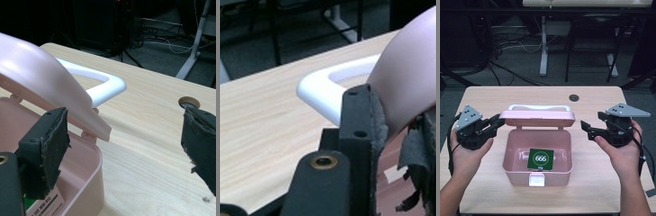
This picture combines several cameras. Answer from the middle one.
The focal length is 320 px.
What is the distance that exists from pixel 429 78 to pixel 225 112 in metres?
0.427

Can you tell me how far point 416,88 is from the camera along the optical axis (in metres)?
0.086

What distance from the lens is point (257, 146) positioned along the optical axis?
0.423 metres

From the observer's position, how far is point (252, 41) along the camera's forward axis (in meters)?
1.834

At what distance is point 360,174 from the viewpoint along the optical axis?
0.077 meters

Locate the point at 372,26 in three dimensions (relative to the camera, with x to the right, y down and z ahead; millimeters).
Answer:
(275, -499, 1937)

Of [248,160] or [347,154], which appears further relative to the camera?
[248,160]

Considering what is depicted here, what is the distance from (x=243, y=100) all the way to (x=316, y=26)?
5.038 ft

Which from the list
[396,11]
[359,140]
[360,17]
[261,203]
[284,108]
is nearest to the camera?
[359,140]

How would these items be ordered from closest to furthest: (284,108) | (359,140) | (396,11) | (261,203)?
(359,140), (261,203), (284,108), (396,11)

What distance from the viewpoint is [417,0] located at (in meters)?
1.091

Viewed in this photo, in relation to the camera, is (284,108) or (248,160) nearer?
(248,160)

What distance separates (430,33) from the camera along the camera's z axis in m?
0.085

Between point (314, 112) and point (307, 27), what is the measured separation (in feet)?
5.105

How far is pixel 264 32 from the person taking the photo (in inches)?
75.09

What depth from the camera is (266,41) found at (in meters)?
1.831

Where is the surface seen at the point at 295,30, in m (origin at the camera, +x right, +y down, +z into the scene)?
(-0.186, -0.455, 1.912)

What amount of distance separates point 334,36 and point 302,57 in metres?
0.269

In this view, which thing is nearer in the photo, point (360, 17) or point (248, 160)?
point (248, 160)

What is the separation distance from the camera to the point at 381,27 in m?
1.924

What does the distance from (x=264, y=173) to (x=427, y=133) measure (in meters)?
0.330

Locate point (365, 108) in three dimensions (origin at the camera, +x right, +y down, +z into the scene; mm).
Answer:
(11, 0, 90)

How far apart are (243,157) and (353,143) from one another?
356mm
